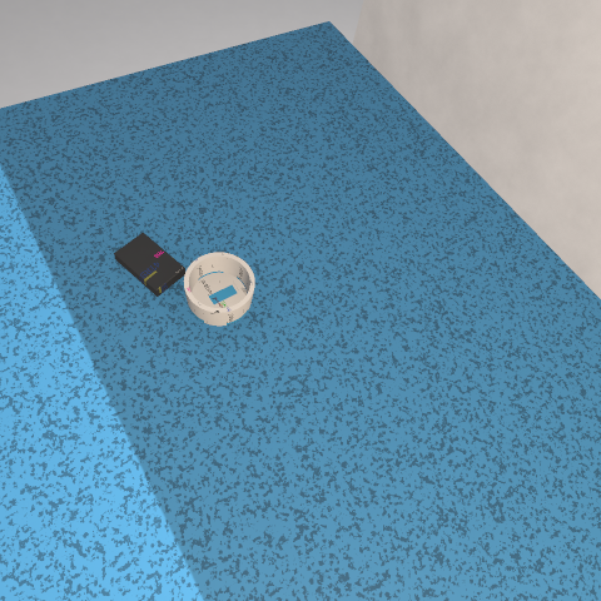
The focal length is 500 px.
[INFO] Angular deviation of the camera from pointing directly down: 31 degrees
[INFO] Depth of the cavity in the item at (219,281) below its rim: 2.9 cm
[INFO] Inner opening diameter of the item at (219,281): 6.1 cm
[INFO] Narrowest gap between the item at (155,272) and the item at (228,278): 1.1 cm
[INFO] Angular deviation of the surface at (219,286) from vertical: 90 degrees
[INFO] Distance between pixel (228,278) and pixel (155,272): 7.6 cm
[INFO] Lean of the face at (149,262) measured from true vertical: 90 degrees
